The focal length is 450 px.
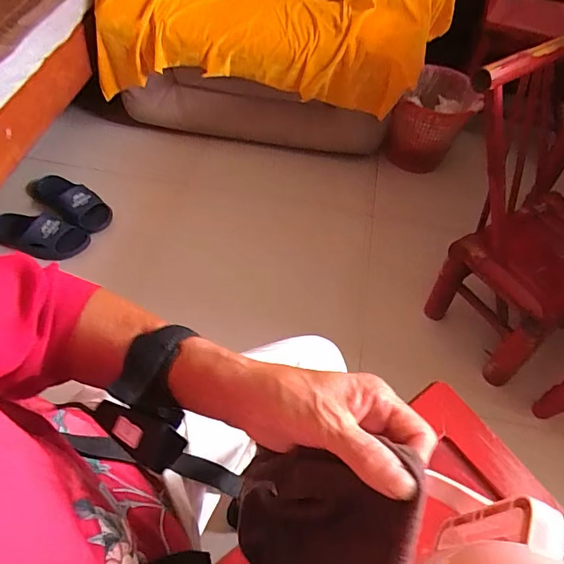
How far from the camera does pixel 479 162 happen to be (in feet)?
5.082

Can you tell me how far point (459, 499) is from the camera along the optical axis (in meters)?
0.435

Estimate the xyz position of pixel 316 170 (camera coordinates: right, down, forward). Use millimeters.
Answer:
(125, -398, 1626)

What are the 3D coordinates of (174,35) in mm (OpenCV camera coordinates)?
(-312, -720, 1338)

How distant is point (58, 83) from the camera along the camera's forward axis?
1261mm

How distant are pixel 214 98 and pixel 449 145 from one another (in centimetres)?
79.4

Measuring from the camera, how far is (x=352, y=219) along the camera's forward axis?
5.123 ft

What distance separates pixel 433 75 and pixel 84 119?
1.246 m

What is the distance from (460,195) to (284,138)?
64.1 cm

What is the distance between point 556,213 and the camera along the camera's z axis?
114.6 cm

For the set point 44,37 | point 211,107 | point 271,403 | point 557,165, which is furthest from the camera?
point 211,107

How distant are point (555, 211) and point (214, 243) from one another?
987 mm

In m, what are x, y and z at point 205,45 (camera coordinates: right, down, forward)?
(-0.219, -0.679, 1.315)

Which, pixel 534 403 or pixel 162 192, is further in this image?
pixel 162 192

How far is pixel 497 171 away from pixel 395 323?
0.501 meters

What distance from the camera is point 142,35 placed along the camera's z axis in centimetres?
137.7

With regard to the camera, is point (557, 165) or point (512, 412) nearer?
point (512, 412)

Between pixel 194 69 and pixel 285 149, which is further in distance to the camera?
pixel 285 149

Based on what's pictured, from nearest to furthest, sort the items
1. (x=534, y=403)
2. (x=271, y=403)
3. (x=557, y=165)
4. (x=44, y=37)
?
(x=271, y=403) < (x=534, y=403) < (x=44, y=37) < (x=557, y=165)

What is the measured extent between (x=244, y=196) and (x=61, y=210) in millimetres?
580

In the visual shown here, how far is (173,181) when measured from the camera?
160.2cm

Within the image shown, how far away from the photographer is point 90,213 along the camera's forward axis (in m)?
1.403

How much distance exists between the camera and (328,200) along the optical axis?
5.231 ft
